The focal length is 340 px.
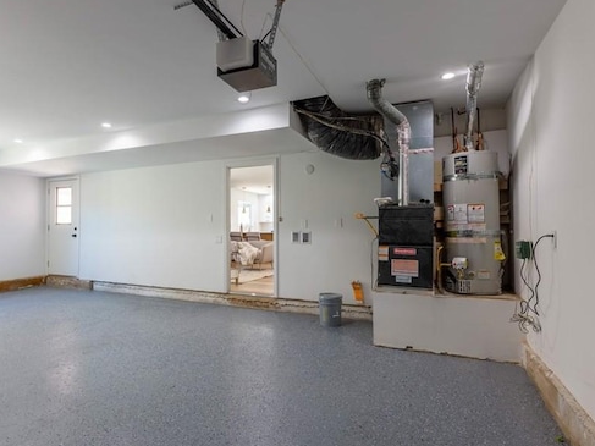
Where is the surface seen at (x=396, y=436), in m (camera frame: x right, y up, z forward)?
(0.53, -1.17, 1.90)

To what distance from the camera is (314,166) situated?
4.61 m

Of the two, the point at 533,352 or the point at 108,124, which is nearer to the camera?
the point at 533,352

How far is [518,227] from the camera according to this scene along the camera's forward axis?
3216 mm

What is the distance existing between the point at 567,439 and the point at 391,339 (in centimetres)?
146

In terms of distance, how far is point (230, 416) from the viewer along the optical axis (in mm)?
1999

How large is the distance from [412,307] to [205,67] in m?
2.81

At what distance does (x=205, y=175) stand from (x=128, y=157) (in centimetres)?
116

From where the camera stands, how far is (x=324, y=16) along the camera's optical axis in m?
2.17

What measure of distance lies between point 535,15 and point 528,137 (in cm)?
94

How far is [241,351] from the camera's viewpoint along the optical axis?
3.07 m

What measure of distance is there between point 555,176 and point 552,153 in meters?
0.16

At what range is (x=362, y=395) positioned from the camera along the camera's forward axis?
2.34 meters

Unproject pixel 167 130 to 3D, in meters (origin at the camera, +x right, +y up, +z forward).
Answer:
(-1.63, 1.16, 4.07)

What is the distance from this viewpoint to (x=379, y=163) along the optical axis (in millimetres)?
4327

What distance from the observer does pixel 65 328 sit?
361 centimetres

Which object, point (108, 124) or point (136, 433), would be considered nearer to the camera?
point (136, 433)

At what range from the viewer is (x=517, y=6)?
7.20ft

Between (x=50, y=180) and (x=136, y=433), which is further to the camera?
(x=50, y=180)

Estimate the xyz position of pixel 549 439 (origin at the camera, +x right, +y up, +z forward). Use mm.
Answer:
(1334, -1161, 1959)

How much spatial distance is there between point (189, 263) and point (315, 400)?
3601 millimetres

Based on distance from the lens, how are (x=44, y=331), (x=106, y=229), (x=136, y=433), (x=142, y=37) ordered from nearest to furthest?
1. (x=136, y=433)
2. (x=142, y=37)
3. (x=44, y=331)
4. (x=106, y=229)

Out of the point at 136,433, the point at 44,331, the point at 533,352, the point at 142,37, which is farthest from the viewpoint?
the point at 44,331
